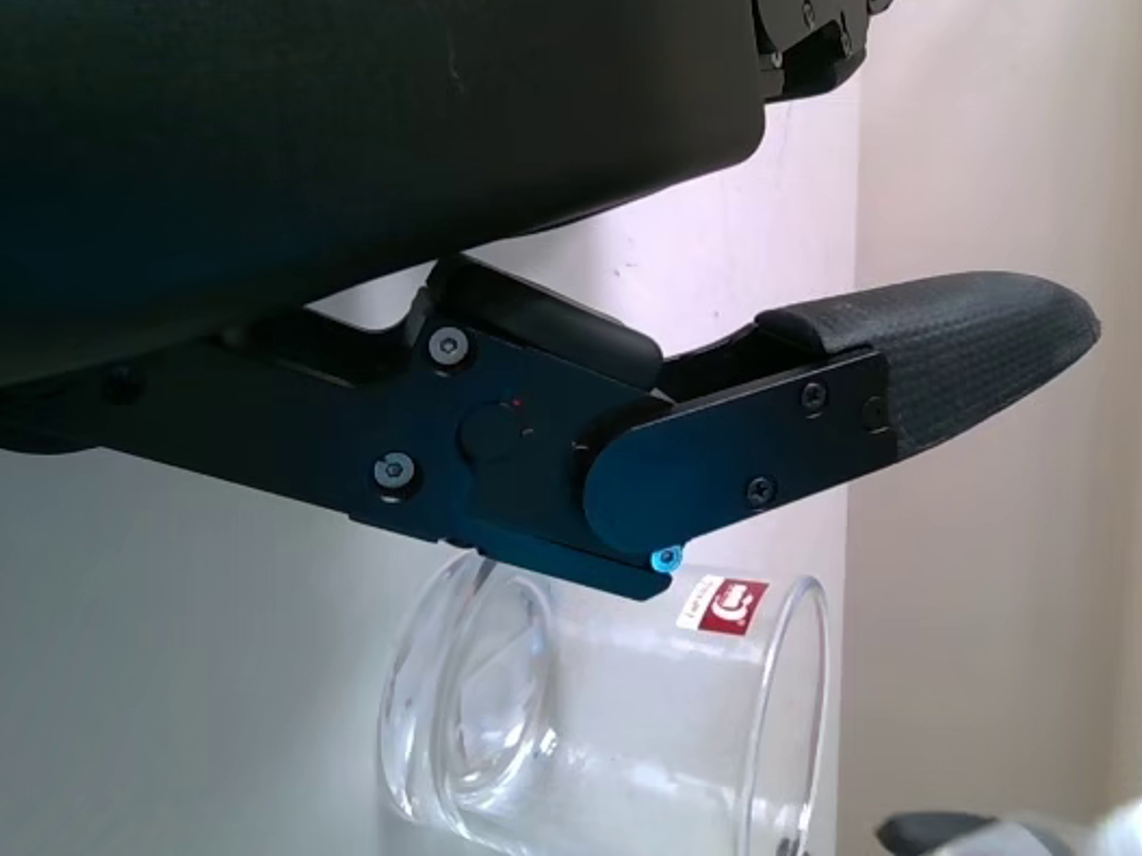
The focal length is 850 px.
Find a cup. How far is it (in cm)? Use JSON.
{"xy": [614, 729], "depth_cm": 13.9}
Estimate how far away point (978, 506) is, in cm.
34.8
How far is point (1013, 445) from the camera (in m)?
0.34
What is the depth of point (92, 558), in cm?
9.0
